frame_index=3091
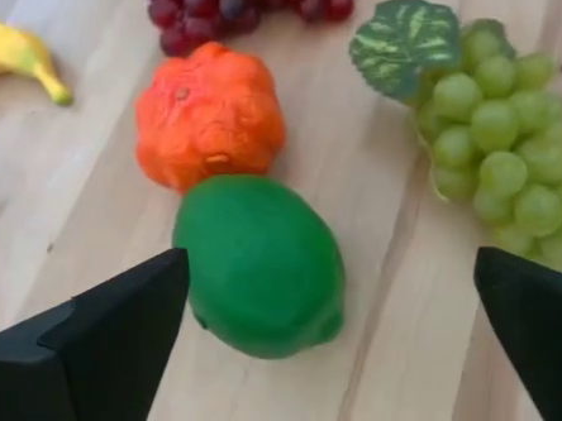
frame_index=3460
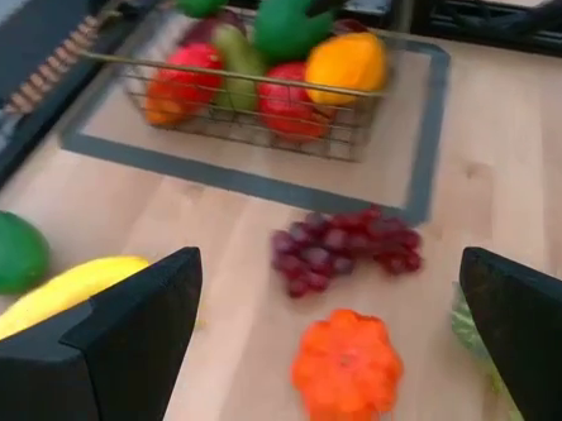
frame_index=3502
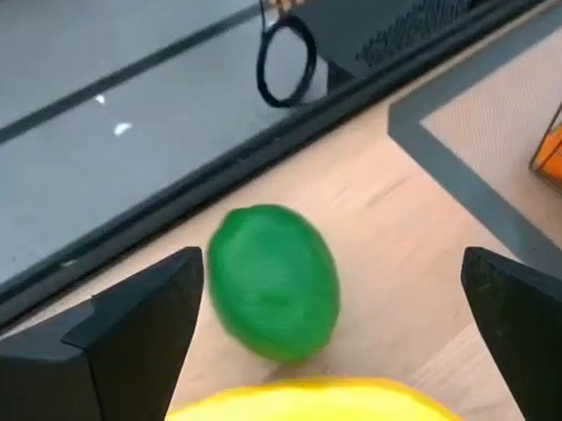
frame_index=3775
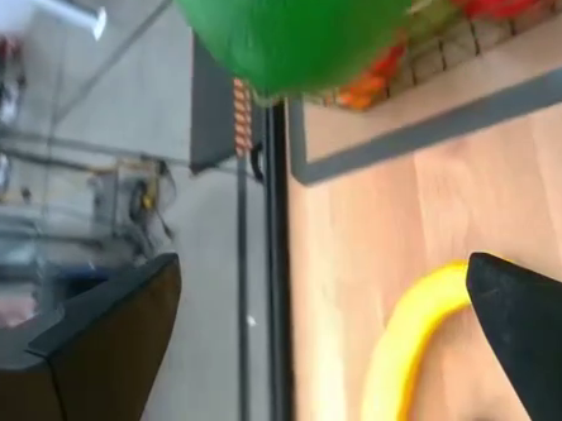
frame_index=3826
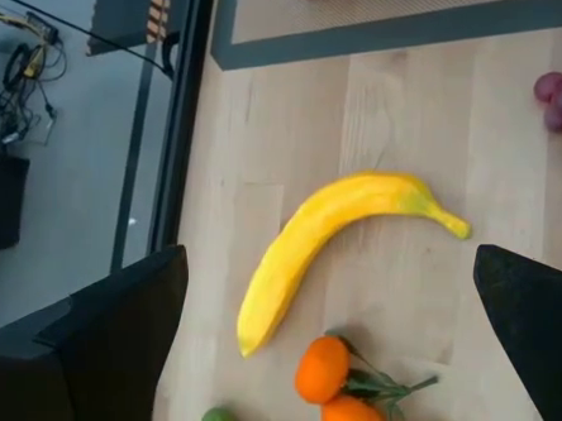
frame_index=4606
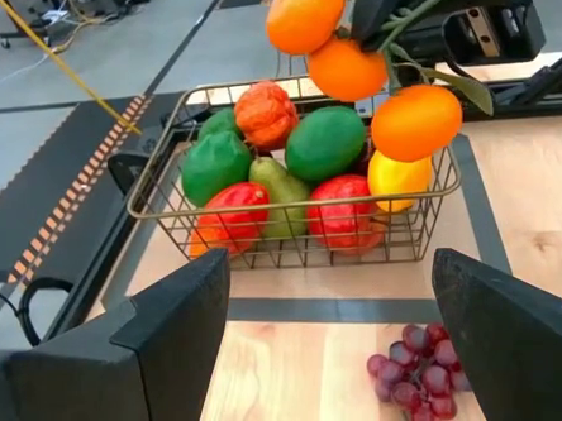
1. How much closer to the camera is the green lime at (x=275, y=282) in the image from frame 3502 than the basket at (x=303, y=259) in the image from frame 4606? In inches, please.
9.3 in
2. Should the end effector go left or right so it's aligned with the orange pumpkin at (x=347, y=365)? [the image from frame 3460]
Right
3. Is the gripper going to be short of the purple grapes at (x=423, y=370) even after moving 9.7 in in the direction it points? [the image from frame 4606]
Nope
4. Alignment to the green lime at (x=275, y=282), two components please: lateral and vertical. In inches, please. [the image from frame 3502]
Left: 0.7 in and down: 1.9 in
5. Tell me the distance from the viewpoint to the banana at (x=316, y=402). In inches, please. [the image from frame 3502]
7.5 in
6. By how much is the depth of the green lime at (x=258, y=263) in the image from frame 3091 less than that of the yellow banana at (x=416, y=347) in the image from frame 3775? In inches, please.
5.4 in
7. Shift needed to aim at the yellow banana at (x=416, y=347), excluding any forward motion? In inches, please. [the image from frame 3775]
Right: 3.1 in and down: 5.8 in
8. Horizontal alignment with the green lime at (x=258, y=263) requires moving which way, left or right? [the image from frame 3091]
Left
